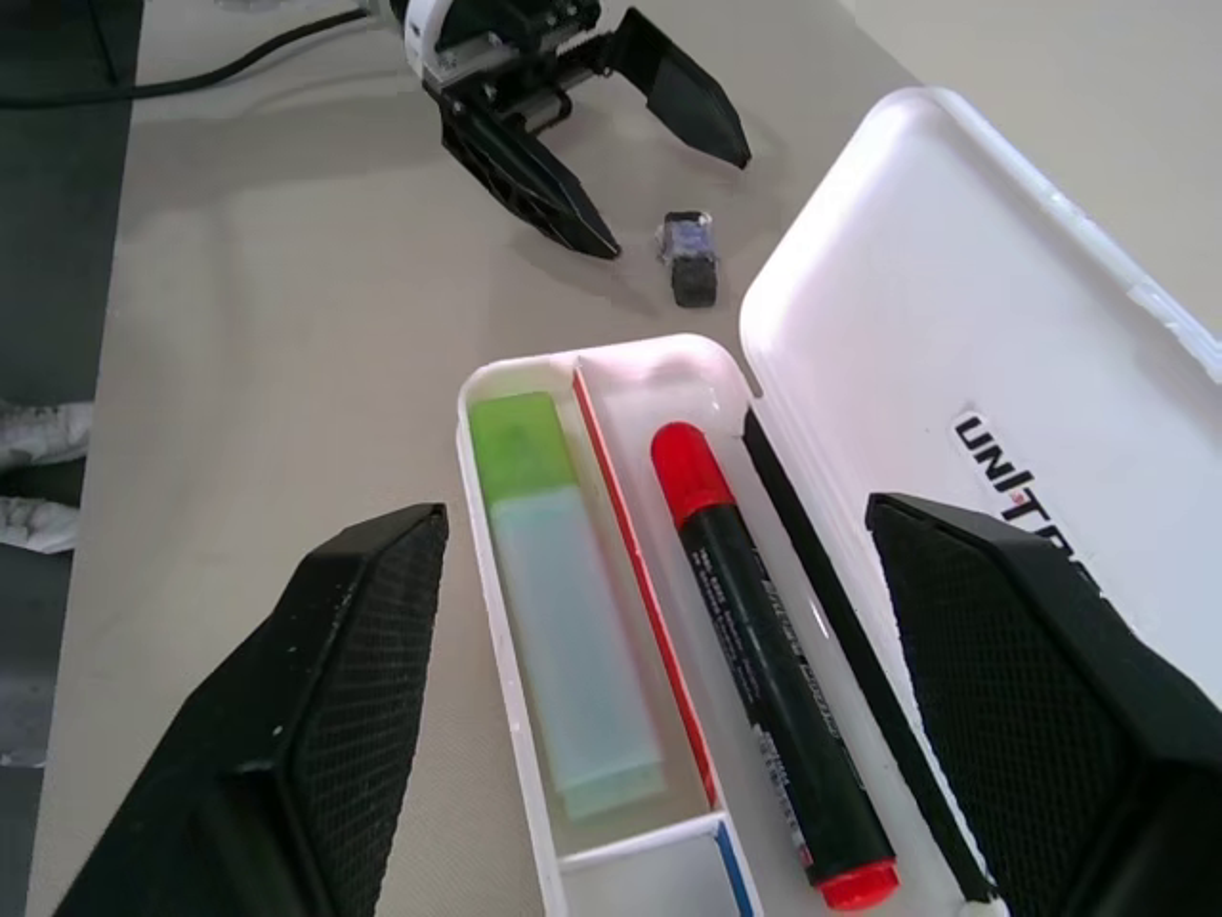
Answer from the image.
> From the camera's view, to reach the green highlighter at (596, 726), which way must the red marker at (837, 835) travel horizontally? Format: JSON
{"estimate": "left"}
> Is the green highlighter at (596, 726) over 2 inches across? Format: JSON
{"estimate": false}
